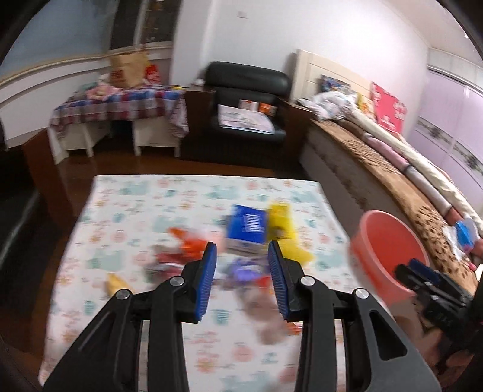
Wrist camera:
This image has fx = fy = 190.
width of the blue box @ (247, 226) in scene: 5.6 cm.
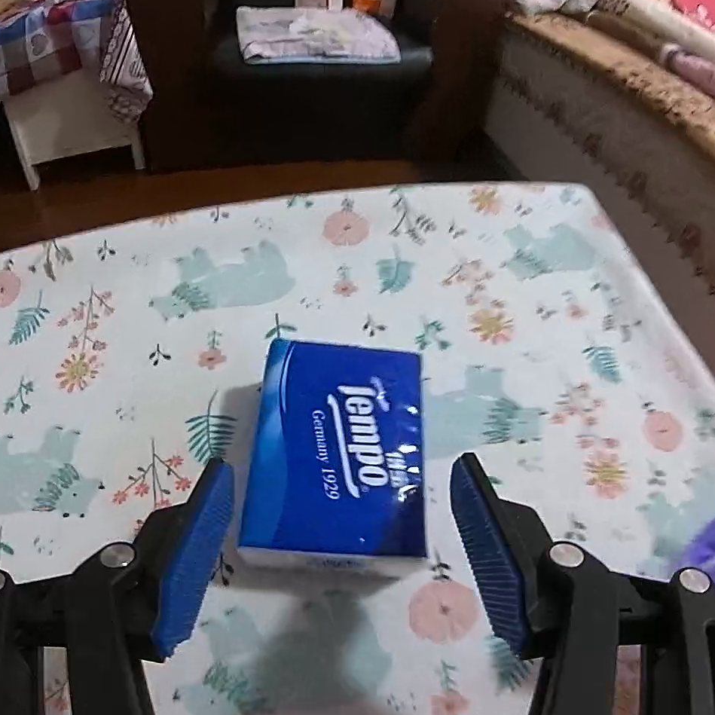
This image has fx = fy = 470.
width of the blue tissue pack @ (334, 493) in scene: 5.0 cm.
